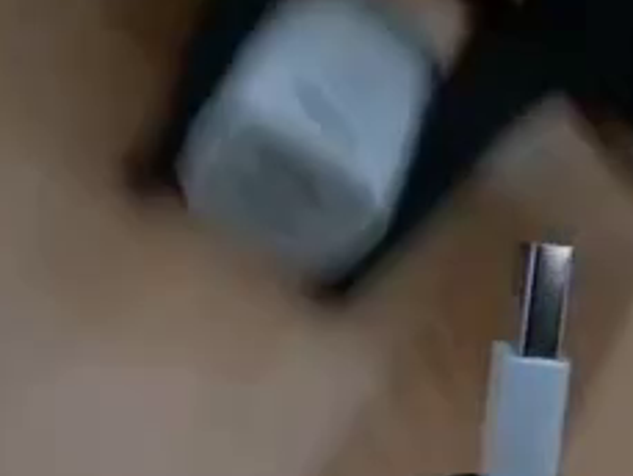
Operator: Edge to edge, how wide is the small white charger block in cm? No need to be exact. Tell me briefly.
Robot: The true width of the small white charger block is 4 cm.
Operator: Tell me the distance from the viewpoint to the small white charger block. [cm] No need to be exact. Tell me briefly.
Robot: Measured from the camera, the small white charger block is 16 cm away.
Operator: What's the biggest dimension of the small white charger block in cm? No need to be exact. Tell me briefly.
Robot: The actual length of the small white charger block is close to 5 cm.
